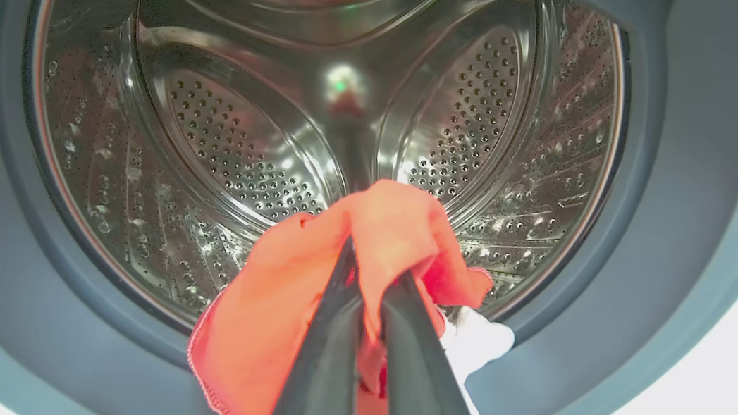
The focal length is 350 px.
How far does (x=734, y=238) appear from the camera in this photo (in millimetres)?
131

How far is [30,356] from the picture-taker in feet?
0.509

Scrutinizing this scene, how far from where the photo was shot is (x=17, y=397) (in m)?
0.158

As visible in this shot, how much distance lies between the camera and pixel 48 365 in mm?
160
